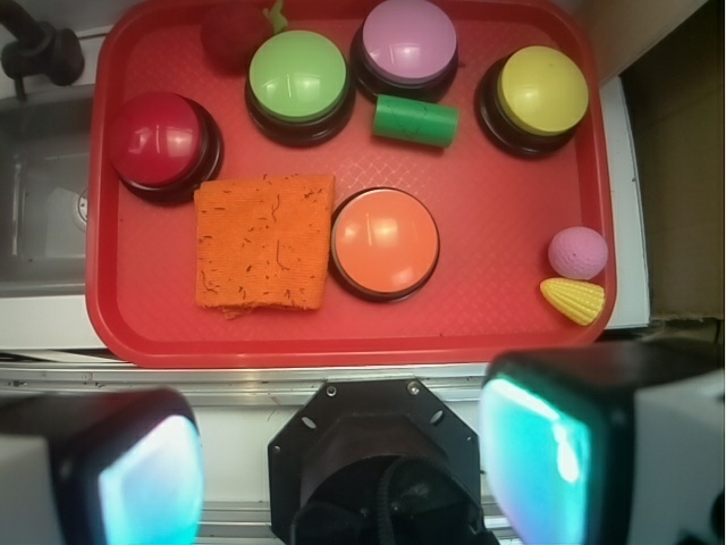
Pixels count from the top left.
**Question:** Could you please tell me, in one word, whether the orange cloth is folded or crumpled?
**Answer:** Folded

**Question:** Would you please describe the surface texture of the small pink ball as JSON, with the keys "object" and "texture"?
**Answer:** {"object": "small pink ball", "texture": "dimpled"}

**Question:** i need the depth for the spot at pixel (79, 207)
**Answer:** 11.8 in.

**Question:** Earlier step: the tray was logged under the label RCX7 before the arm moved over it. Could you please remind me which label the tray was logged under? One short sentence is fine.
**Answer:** The tray was logged under the label RCX7.

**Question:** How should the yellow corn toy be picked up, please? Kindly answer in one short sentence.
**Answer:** Grip it gently across its narrow middle and lift it straight up, taking care not to knock the pink ball beside it.

